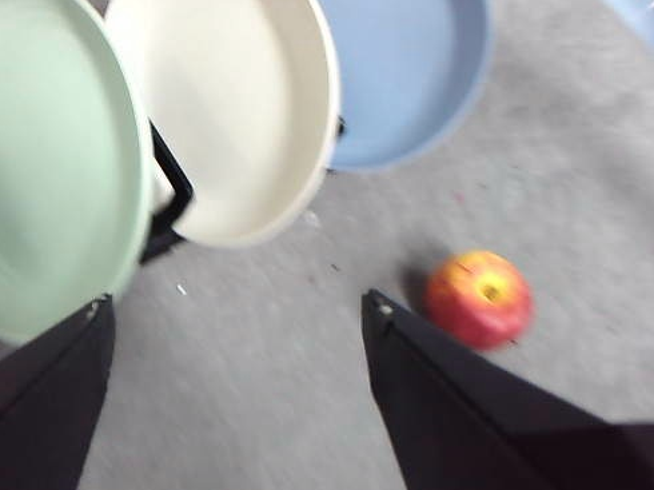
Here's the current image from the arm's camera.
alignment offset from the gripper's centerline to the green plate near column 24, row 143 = left: 12.5 cm, then down: 2.6 cm
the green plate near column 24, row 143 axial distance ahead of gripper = 23.2 cm
